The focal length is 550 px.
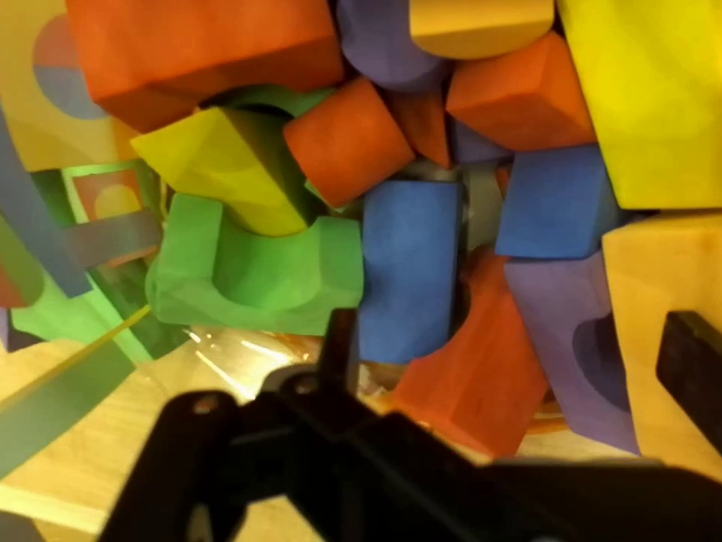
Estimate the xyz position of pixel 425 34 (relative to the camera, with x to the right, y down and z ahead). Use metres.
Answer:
(0.017, -0.063, 0.146)

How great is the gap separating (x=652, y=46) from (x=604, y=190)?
0.140 feet

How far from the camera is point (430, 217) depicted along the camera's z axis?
0.645 feet

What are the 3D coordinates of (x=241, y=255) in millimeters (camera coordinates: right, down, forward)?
(-47, -6, 226)

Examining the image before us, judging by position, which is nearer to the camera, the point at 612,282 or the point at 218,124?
the point at 612,282

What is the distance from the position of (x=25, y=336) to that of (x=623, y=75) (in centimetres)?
28.8

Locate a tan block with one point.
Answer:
(681, 269)

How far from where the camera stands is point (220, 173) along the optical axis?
20.9 centimetres

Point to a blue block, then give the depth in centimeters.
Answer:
[408, 272], 20.3 centimeters

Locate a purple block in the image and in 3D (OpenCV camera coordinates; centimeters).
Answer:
(565, 338), at (7.0, 2.3, 18.2)

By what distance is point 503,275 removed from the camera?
19.2 cm

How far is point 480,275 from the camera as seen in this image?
0.656 ft

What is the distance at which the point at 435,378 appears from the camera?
19.4 centimetres

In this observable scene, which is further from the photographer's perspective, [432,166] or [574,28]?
[432,166]

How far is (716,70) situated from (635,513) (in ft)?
0.351

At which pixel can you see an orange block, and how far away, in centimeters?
(479,372), 18.9 centimeters

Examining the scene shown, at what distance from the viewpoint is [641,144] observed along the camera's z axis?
14.6 centimetres

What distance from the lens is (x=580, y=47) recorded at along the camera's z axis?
14.4cm

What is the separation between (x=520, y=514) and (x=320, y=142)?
5.58 inches

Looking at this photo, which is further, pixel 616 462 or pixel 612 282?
pixel 612 282

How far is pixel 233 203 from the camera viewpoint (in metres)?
0.219
